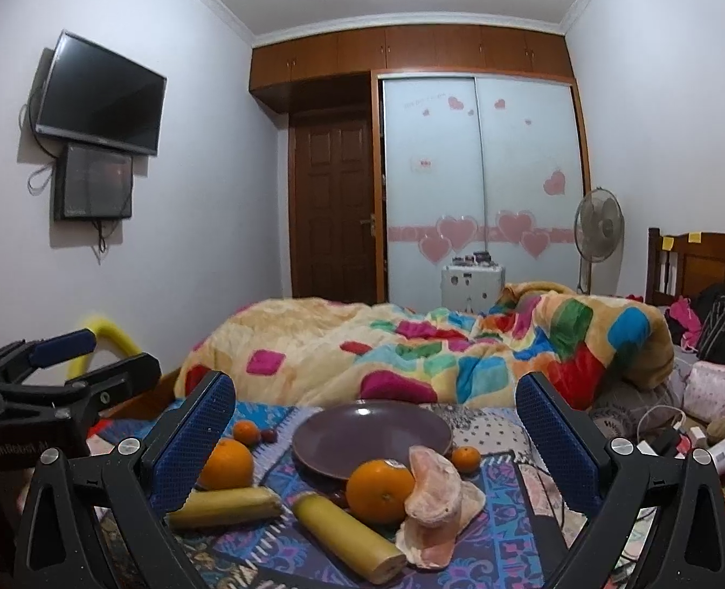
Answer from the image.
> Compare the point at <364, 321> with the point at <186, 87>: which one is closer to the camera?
point at <364, 321>
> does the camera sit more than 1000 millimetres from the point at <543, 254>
yes
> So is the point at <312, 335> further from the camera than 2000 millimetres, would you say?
no
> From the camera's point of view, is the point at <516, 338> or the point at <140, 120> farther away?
point at <140, 120>
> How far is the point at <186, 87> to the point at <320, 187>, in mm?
1577
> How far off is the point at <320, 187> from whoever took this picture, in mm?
2894
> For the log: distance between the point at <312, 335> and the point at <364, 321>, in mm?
222
